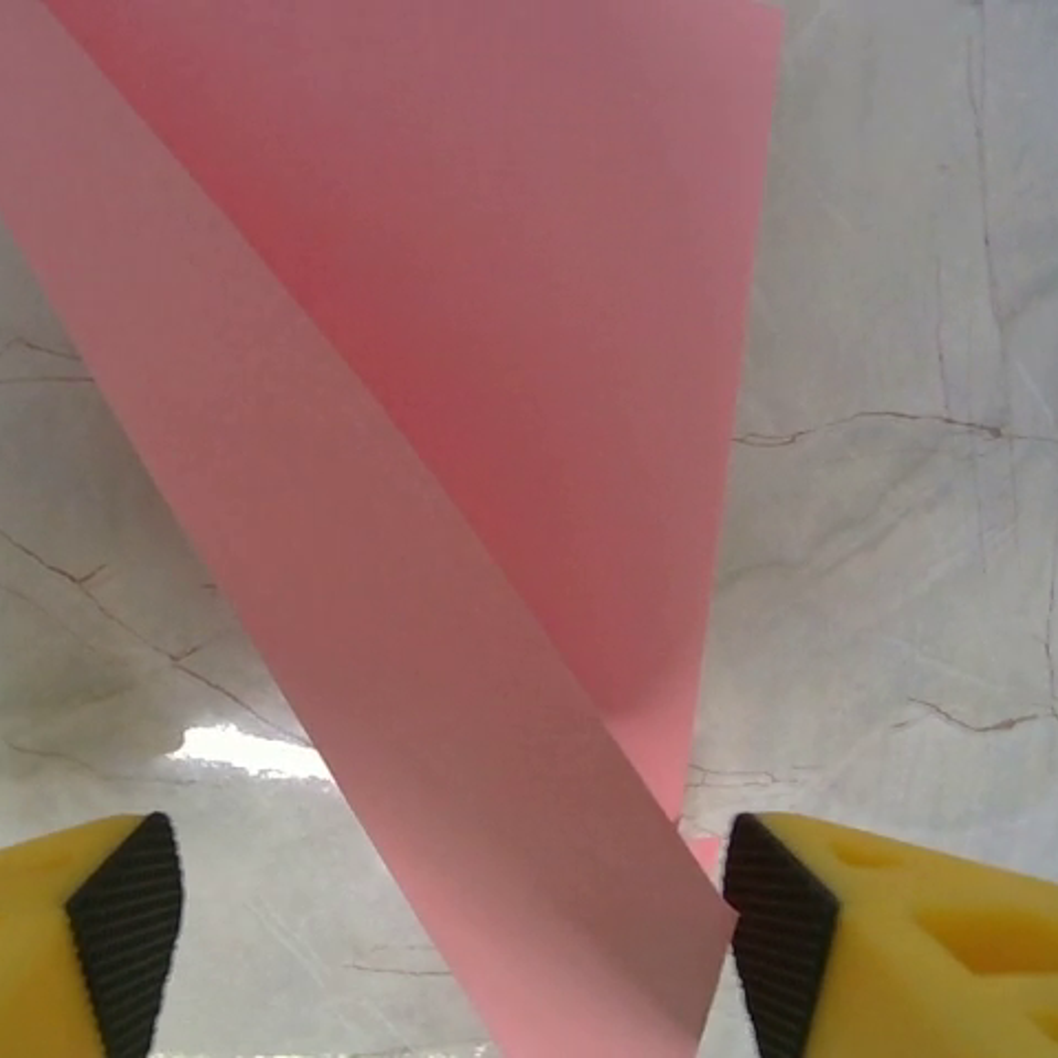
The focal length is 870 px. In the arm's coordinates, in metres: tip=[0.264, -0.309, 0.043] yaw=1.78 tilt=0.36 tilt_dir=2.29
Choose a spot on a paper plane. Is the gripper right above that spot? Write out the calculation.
Paper plane: pixel (455, 441)
Spot straight below the gripper: (441, 846)
Offset right in the picture: about 0.009 m
Offset up in the picture: about 0.041 m
Picture right, in the arm's axes = (cos(yaw), sin(yaw)) = (cos(1.78), sin(1.78)) = (-0.208, 0.978)
Picture up, in the arm's axes = (-sin(yaw), cos(yaw)) = (-0.978, -0.208)
Move = offset right * picture right + offset up * picture up = 0.009 * (-0.208, 0.978) + 0.041 * (-0.978, -0.208) = (-0.042, 0.000) m
Goal = tip + move = (0.264, -0.309) + (-0.042, 0.000) = (0.222, -0.309) m
Length of the move = sqrt((-0.042)^2 + 0.000^2) = 0.042 m
Lined up (within 0.02 m)? 0.042 >= 0.02, so no
